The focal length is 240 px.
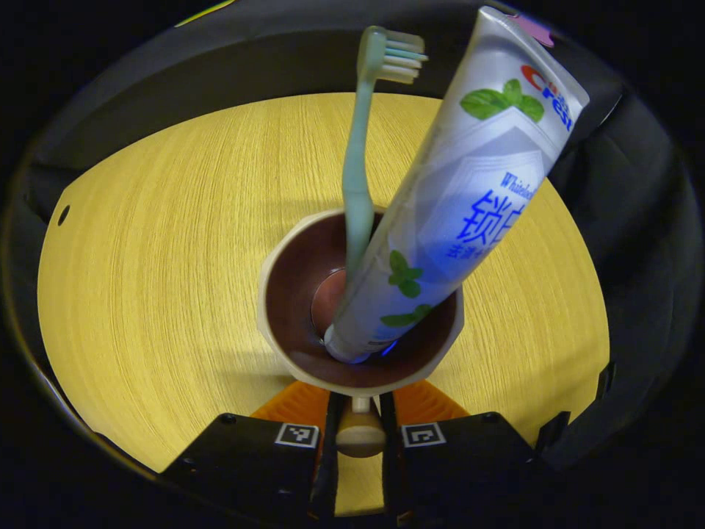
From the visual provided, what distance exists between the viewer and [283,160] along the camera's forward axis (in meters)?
0.27

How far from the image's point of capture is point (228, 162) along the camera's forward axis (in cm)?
26.4

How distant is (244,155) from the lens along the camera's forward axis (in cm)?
26.7

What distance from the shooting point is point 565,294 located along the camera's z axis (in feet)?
0.82

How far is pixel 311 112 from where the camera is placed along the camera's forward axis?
0.899 feet

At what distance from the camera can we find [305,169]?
0.875 feet

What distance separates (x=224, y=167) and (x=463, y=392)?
1.388 feet

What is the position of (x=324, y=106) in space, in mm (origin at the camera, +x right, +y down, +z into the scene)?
(-45, -266, 274)

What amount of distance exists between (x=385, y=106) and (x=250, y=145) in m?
0.20

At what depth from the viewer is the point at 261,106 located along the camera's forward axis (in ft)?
0.90

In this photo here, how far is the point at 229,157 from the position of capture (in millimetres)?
265

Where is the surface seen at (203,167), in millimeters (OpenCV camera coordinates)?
(-216, -157, 261)

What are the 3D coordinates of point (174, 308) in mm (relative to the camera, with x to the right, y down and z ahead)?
(-207, 56, 210)

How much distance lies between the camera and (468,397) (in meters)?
0.19
